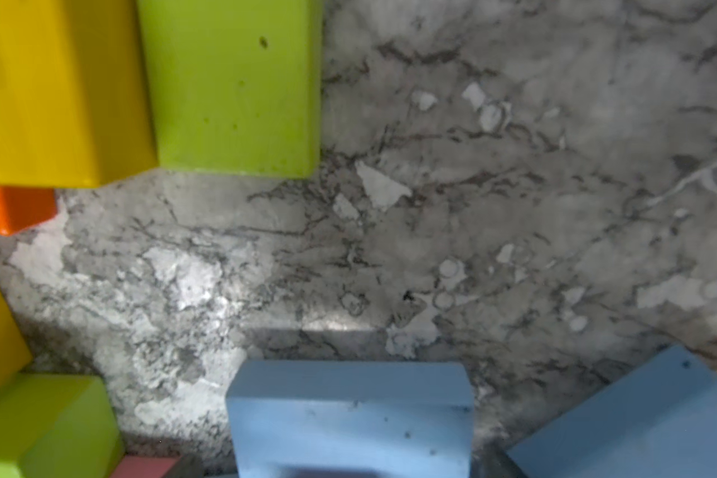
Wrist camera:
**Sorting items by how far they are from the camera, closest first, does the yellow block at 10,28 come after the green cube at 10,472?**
no

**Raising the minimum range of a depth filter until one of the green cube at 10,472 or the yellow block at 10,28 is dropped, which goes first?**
the yellow block

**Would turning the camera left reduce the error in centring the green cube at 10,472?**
yes

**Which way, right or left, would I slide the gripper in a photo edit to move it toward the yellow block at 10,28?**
left

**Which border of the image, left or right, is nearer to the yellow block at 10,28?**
left

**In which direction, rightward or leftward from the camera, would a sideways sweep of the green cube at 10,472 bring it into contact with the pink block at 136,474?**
rightward

